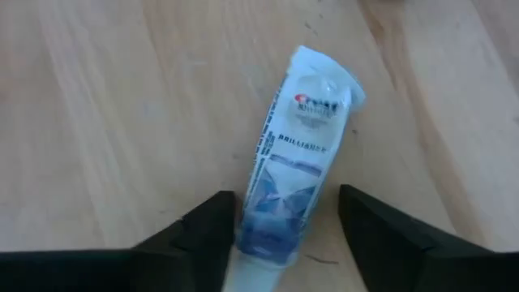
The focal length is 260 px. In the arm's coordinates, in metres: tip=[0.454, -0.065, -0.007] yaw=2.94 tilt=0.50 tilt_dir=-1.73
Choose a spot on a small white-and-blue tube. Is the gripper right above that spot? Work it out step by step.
Small white-and-blue tube: at (297, 153)
Going straight down, the gripper lands at: (286, 194)
Offset right in the picture ≈ 0.003 m
Offset up in the picture ≈ 0.014 m
Picture right, in the arm's axes = (cos(yaw), sin(yaw)) = (cos(2.94), sin(2.94)) = (-0.980, 0.200)
Picture up, in the arm's axes = (-sin(yaw), cos(yaw)) = (-0.200, -0.980)
Move = offset right · picture right + offset up · picture up = 0.003 · (-0.980, 0.200) + 0.014 · (-0.200, -0.980) = (-0.006, -0.013) m
New position = tip + move = (0.454, -0.065) + (-0.006, -0.013) = (0.448, -0.078) m
Length of the move = √((-0.006)² + (-0.013)²) = 0.014 m
Lined up (within 0.02 m)? 0.014 < 0.02, so yes
